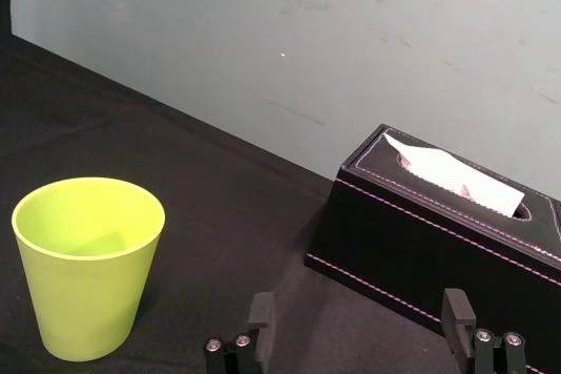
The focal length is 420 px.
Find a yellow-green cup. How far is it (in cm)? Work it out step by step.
Location: (87, 230)
Opposite edges: (77, 177), (120, 344)
Span in the image = √((120 - 77)² + (344 - 177)²) = 172 px
Actual span ≈ 9.4 cm
Distance = focal length × actual span / span in the image = 420 × 9.4 / 172 = 23.0 cm
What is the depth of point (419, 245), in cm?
29.4
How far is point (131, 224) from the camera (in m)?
0.229
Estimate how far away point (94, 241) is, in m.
0.231
